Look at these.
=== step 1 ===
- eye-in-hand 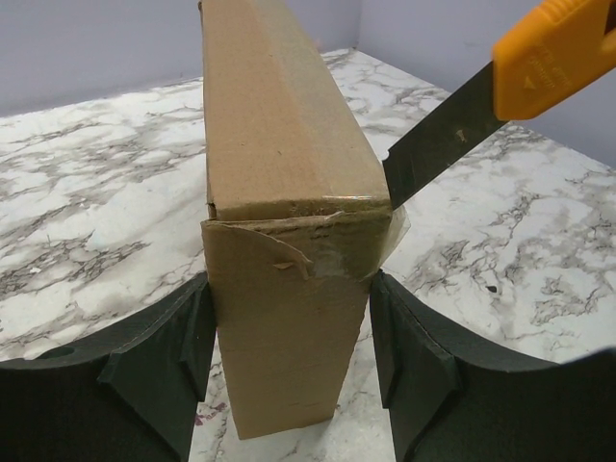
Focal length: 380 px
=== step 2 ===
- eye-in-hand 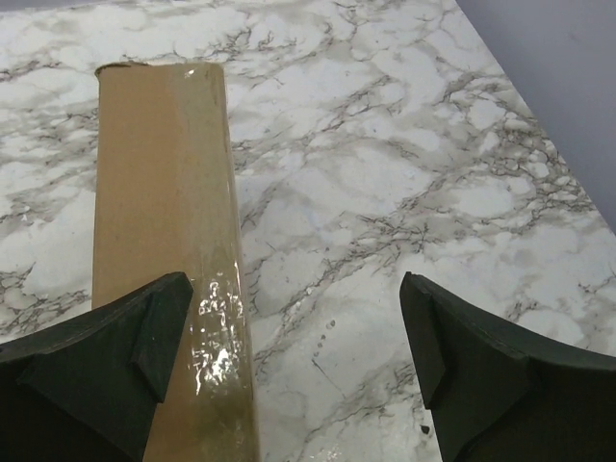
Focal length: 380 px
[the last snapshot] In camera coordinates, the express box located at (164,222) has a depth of 16.7 centimeters.
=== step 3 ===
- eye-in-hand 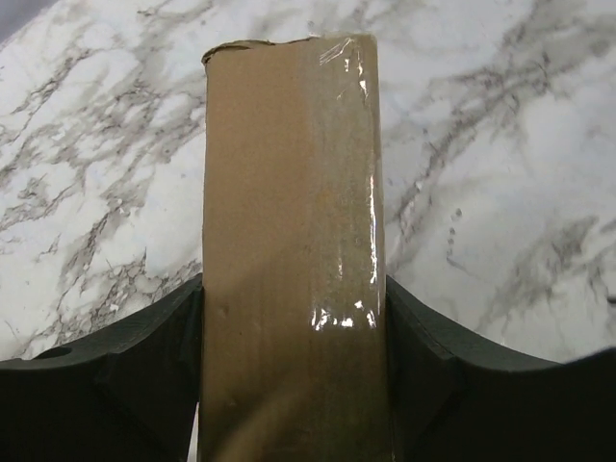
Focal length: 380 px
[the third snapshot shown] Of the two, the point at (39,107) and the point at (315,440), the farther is the point at (39,107).
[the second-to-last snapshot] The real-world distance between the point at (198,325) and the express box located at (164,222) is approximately 4.9 centimeters.
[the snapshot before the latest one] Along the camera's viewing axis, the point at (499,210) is 43.1 centimeters out.
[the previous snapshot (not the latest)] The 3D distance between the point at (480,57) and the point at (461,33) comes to 4.4 centimeters.
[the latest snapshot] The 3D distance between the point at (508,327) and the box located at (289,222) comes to 22.8 centimeters.
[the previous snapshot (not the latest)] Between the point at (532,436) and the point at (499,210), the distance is 41.0 centimeters.
